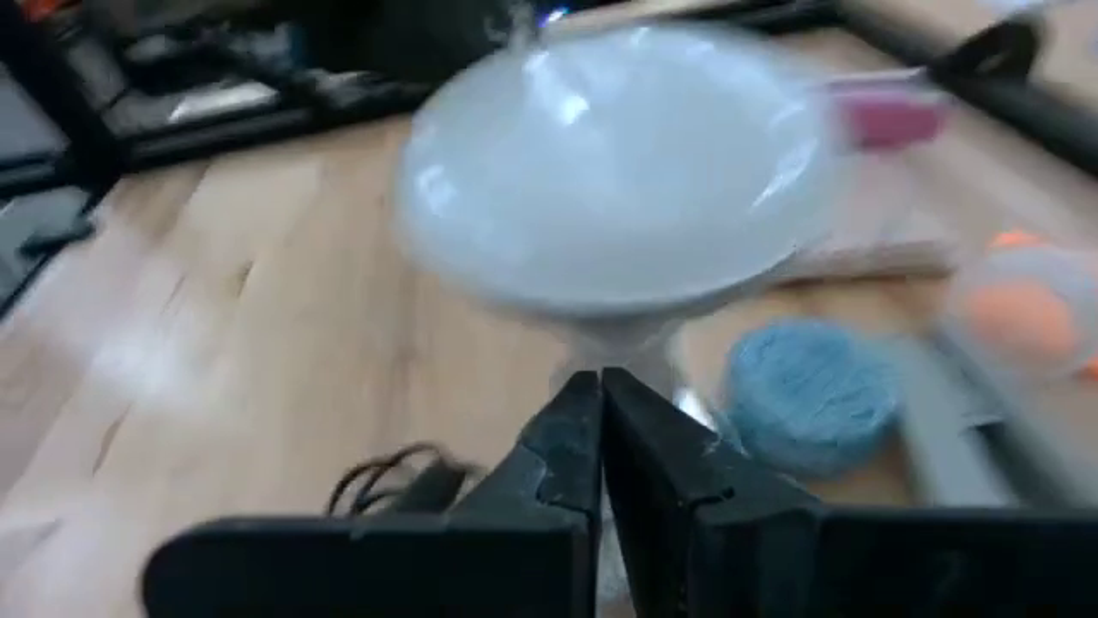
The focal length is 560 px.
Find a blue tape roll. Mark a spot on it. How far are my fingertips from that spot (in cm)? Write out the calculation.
Where the fingertips would meet: pixel (603, 401), depth ≈ 10.9 cm
Blue tape roll: pixel (814, 387), depth ≈ 20.8 cm
Ahead = object depth - fingertip depth = 20.8 - 10.9 = 9.9 cm
Right of the fingertips ≈ 8.9 cm
Down from the fingertips ≈ 1.2 cm
Distance = sqrt(ahead^2 + right^2 + down^2) = sqrt(9.9^2 + 8.9^2 + 1.2^2) = 13.4 cm
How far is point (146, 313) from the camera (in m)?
0.371
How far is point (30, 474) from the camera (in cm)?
28.6
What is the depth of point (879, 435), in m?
0.199
